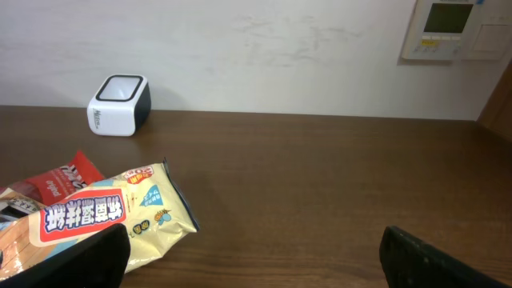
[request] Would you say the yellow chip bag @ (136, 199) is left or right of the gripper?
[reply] left
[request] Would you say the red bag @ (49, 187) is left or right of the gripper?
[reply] left
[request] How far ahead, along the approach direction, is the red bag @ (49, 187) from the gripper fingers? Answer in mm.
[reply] approx. 188 millimetres
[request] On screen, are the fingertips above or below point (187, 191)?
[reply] below
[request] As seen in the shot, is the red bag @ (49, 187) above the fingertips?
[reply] yes
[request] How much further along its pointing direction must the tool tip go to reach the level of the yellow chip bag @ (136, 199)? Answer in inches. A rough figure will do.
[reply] approx. 6 inches
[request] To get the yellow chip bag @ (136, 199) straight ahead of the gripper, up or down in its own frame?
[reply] down
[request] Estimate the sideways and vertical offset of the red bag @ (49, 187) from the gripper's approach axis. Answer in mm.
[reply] 250 millimetres left, 108 millimetres down
